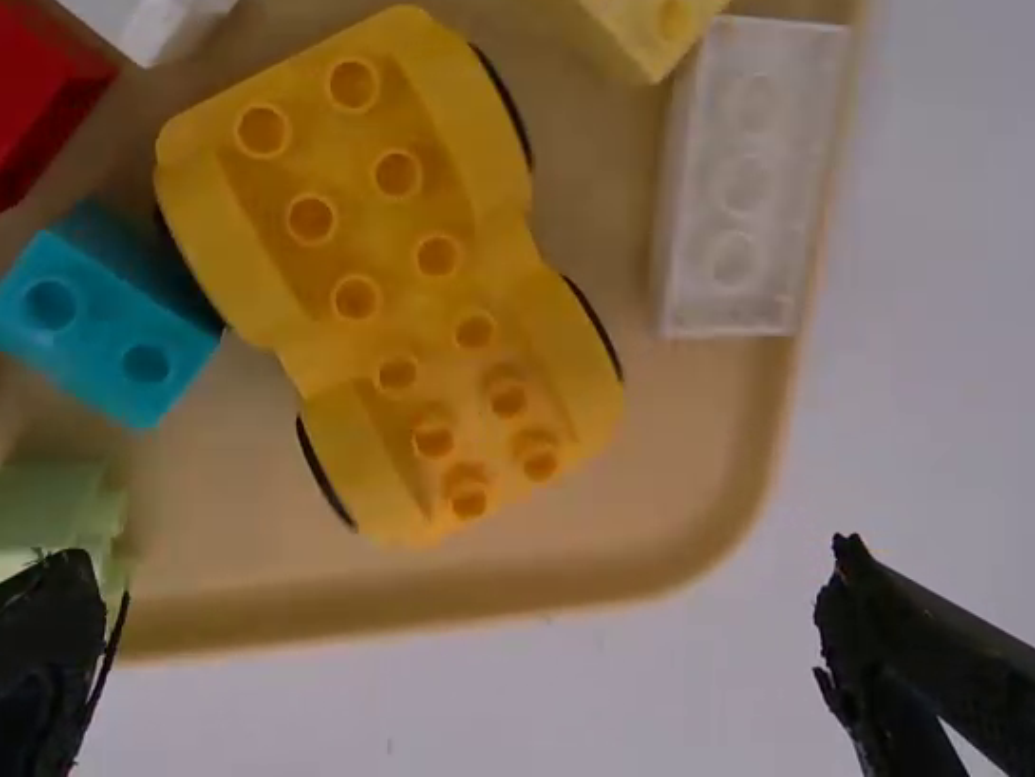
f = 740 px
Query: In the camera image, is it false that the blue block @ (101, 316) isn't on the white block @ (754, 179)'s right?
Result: No
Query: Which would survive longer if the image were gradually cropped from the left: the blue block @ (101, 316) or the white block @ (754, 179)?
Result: The white block
